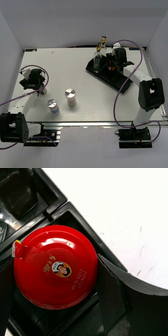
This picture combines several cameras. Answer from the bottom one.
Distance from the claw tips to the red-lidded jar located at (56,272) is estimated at 32 millimetres.
